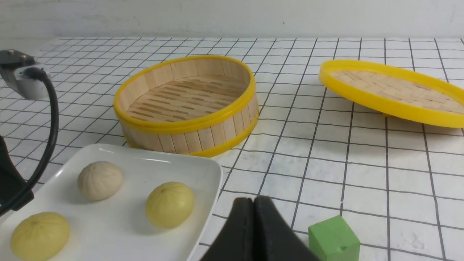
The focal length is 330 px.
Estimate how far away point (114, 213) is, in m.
0.408
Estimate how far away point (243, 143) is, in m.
0.503
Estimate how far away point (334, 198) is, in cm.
39.3
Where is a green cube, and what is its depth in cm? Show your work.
Location: (334, 241)
Opposite edges: (309, 238), (357, 238)
Apparent size = 357 - 309 = 48 px
Actual size ≈ 4.5 cm
Depth = focal length * actual size / apparent size = 330 * 4.5 / 48 = 30.9 cm
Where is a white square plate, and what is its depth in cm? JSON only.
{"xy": [115, 236], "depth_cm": 38.1}
